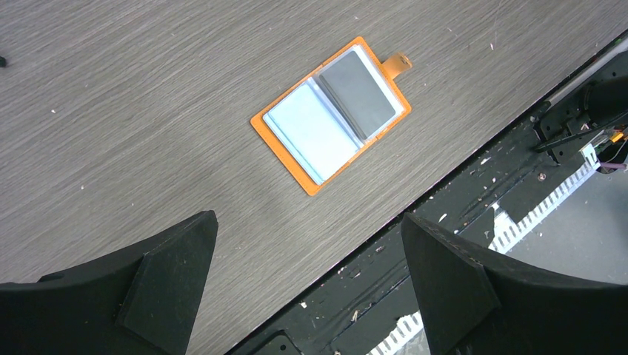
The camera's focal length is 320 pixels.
- Quick check: the holder near 397,63 or the blue card near 315,132, which is closer to the claw?
- the blue card
- Should the end effector go left or right so it's aligned with the grey card near 358,92?
- right
- The grey card near 358,92 is how far from the camera?
- about 35.0 cm
